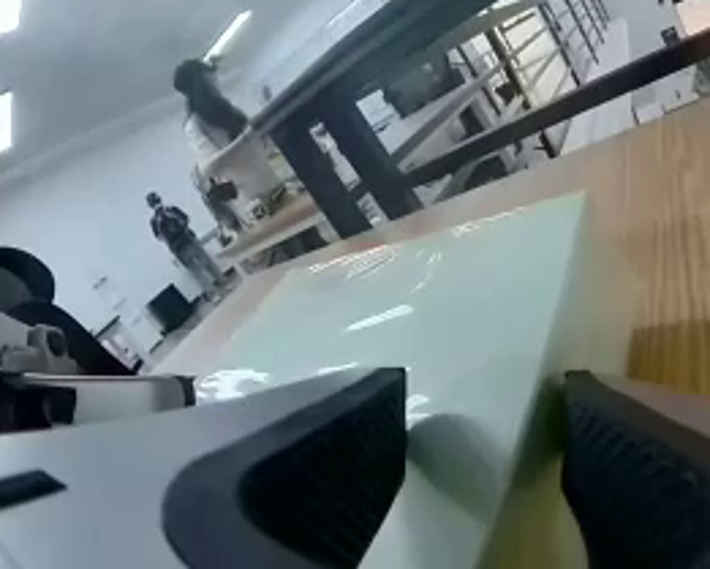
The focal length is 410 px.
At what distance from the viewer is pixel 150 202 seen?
566.9 centimetres

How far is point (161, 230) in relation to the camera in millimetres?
5740

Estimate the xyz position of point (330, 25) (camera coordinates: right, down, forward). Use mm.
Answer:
(-549, -3653, 5325)

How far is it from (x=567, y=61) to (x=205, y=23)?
5541 mm

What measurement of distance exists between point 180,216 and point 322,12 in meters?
3.50

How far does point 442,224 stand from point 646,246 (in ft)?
0.92

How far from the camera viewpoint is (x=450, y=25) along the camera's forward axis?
0.47 m

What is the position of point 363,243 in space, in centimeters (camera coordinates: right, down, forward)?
(1.1, -5.9, 62.1)

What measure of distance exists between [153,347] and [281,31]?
15.740ft

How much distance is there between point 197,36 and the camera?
18.613 ft

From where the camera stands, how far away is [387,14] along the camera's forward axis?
19.57 inches

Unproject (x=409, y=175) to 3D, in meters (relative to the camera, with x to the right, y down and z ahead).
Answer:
(0.088, -0.184, 0.689)

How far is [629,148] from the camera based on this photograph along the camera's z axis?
31.2 cm

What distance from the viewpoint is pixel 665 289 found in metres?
0.18

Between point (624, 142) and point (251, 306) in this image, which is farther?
point (251, 306)

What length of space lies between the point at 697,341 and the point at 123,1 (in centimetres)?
600.0

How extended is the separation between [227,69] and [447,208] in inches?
274.56

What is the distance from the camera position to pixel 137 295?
581.7cm

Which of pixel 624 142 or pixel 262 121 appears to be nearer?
pixel 624 142

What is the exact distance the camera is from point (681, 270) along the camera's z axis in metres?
0.18
